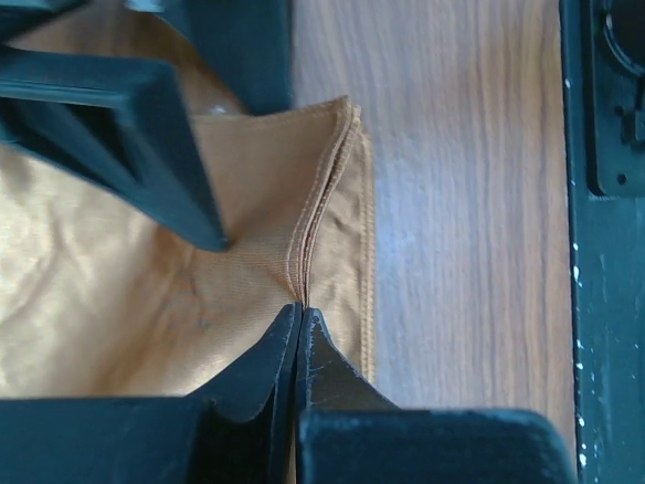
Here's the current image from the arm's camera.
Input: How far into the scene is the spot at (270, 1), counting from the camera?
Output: It's roughly 7.6 inches from the lens.
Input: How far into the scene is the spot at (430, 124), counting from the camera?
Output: It's roughly 9.9 inches from the lens.
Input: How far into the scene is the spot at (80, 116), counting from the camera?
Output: It's roughly 4.9 inches from the lens.
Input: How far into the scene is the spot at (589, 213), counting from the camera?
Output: It's roughly 10.2 inches from the lens.
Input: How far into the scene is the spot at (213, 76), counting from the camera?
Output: It's roughly 9.4 inches from the lens.
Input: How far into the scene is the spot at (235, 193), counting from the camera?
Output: It's roughly 8.5 inches from the lens.
